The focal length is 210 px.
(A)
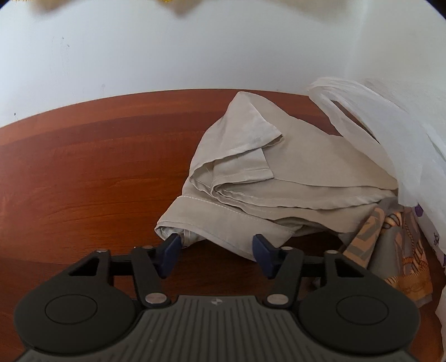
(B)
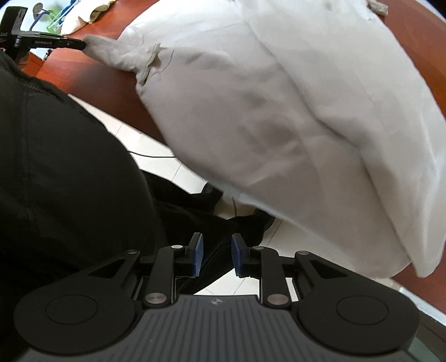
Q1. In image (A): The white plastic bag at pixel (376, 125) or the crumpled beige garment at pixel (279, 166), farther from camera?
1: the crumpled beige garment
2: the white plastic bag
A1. 1

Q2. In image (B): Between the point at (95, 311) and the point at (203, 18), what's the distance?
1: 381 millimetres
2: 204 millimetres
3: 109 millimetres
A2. 1

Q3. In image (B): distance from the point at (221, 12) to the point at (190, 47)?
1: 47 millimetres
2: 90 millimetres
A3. 2

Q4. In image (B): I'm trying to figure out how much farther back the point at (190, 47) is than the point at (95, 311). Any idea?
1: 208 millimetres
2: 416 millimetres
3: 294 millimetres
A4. 1

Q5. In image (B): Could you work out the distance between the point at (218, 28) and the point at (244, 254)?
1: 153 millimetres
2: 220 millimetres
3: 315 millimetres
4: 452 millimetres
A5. 3

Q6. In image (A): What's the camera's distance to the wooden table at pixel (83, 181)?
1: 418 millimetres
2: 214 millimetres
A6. 2

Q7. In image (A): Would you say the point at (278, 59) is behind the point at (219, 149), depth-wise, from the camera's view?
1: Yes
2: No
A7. 1

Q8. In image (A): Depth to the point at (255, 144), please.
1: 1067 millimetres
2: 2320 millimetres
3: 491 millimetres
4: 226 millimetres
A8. 4

